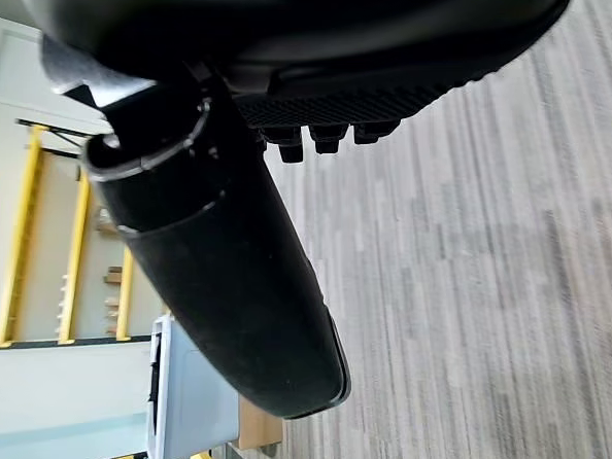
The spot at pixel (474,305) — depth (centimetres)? About 63.5 cm
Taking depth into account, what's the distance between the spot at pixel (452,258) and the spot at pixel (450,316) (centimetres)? About 12.4 cm
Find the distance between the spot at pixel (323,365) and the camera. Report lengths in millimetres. About 87 mm
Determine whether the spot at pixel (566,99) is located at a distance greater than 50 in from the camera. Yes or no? No
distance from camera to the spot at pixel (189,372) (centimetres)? About 110.7 cm
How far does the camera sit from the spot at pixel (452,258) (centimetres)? About 68.8 cm
